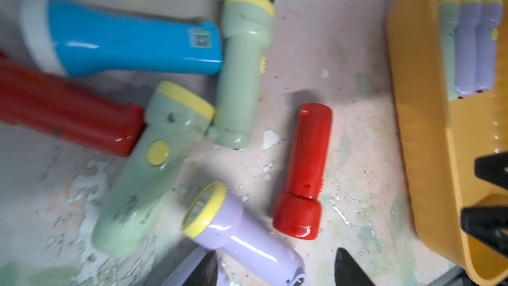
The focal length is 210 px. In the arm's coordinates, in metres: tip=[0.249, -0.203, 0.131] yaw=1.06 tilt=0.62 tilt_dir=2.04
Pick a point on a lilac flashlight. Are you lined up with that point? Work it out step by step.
Lilac flashlight: pixel (240, 237)
Going straight down, the gripper lands at: (239, 202)
Error right in the picture ≈ 0.001 m
Error up in the picture ≈ -0.026 m
Picture right, in the arm's axes = (cos(yaw), sin(yaw)) = (cos(1.06), sin(1.06)) = (0.489, 0.872)
Picture up, in the arm's axes = (-sin(yaw), cos(yaw)) = (-0.872, 0.489)
Move = error right × picture right + error up × picture up = 0.001 × (0.489, 0.872) + (-0.026) × (-0.872, 0.489) = (0.023, -0.012) m
Target = tip + move = (0.249, -0.203) + (0.023, -0.012) = (0.272, -0.215) m
Distance to move = √(0.023² + (-0.012)²) = 0.026 m
Lined up (within 0.02 m)? 0.026 ≥ 0.02, so no
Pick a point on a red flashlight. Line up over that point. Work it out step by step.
Red flashlight: pixel (301, 171)
Going straight down, the gripper lands at: (239, 202)
Error right in the picture ≈ 0.058 m
Error up in the picture ≈ 0.021 m
Picture right, in the arm's axes = (cos(yaw), sin(yaw)) = (cos(1.06), sin(1.06)) = (0.489, 0.872)
Picture up, in the arm's axes = (-sin(yaw), cos(yaw)) = (-0.872, 0.489)
Move = error right × picture right + error up × picture up = 0.058 × (0.489, 0.872) + 0.021 × (-0.872, 0.489) = (0.010, 0.061) m
Target = tip + move = (0.249, -0.203) + (0.010, 0.061) = (0.259, -0.142) m
Distance to move = √(0.010² + 0.061²) = 0.062 m
Already lined up (within 0.02 m)? 0.062 ≥ 0.02, so no
